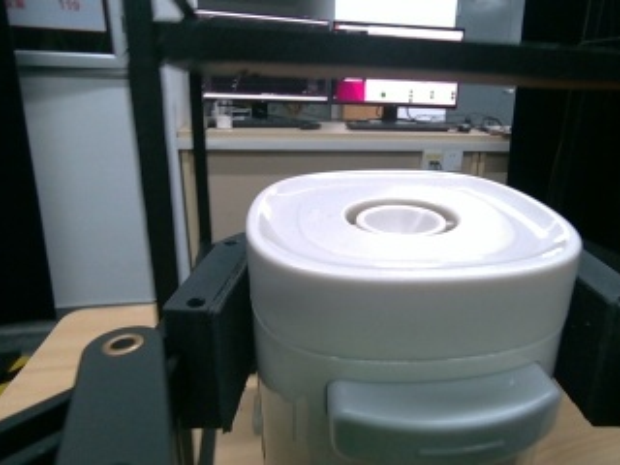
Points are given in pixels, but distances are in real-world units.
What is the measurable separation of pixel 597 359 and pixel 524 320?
1.8 cm

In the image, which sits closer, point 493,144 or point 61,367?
point 61,367

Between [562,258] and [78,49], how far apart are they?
1706 millimetres

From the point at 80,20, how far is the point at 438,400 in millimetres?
1712

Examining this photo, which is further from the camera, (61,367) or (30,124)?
(30,124)

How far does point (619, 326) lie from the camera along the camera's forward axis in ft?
0.211

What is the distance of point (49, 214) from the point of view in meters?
1.598

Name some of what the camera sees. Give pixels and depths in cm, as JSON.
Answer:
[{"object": "container", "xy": [411, 310], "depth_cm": 5.9}]

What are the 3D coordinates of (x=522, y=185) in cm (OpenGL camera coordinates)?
(78.1, 17.5, -148.2)

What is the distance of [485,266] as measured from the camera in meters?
0.061

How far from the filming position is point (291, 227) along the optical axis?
0.076m

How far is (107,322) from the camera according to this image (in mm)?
598

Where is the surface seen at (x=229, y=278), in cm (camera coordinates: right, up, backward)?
(-1.5, -0.8, -8.0)

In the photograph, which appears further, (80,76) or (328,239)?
(80,76)

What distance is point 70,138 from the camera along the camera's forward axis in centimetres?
152.9

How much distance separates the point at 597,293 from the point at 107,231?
1765 mm

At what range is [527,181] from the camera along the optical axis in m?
1.477

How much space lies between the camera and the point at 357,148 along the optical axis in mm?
1605
